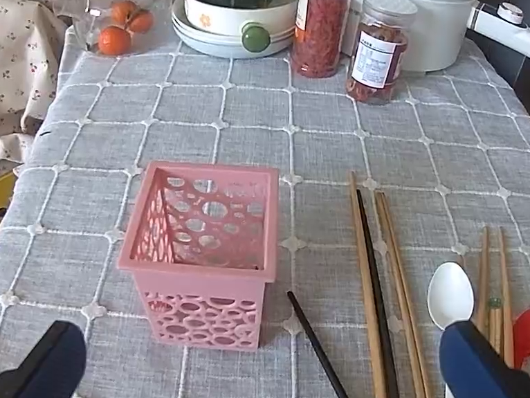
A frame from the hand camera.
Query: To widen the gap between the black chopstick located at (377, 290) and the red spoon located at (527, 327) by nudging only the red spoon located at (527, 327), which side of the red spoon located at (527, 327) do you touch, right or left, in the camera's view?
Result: left
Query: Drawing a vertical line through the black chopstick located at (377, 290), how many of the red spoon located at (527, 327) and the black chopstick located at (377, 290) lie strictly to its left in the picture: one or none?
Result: none
